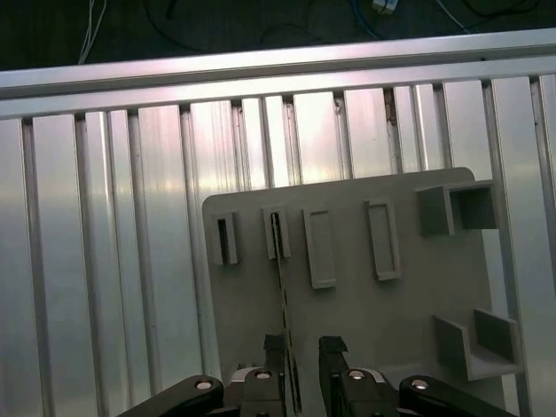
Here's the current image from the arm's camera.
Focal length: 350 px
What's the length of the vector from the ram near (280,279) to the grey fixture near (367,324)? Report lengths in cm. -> around 7.3 centimetres
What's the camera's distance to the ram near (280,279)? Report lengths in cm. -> around 25.3 centimetres
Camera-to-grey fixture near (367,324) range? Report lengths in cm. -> around 25.6 centimetres
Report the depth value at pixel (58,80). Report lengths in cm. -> around 26.6 centimetres
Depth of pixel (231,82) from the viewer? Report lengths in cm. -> around 27.2 centimetres
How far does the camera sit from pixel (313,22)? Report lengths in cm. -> around 110.7 centimetres
